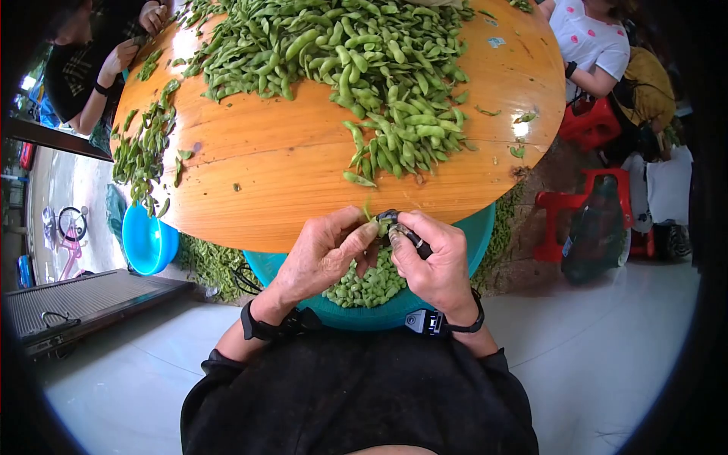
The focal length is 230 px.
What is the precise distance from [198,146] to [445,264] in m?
0.371

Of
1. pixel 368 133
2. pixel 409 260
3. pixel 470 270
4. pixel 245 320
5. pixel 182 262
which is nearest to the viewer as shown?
pixel 409 260

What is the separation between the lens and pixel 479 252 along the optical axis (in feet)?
1.058

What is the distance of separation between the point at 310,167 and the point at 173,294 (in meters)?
1.314

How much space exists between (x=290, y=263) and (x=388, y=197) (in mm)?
144

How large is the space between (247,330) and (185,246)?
1.065 m

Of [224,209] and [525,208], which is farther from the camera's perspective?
[525,208]

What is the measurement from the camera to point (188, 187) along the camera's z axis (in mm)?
289

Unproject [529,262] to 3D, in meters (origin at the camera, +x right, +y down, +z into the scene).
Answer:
(1.044, 0.281, 1.054)

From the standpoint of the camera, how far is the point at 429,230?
21.4 centimetres

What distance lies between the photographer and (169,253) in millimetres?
890

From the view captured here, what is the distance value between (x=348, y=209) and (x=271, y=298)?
0.126m

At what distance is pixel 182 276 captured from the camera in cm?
102.6

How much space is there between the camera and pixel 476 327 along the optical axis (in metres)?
0.234

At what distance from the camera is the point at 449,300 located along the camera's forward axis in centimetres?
20.5

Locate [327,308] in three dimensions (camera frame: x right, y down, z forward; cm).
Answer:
(-3.8, 14.5, 33.8)

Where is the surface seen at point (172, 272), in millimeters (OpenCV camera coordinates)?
(-1036, 334, 1015)

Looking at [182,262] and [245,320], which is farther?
[182,262]

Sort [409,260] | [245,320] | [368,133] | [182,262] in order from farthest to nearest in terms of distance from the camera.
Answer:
[182,262], [368,133], [245,320], [409,260]

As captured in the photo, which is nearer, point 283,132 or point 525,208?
point 283,132

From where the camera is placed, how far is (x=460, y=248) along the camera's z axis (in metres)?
0.199

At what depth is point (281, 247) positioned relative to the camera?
0.292 m

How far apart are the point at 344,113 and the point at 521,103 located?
0.301 m
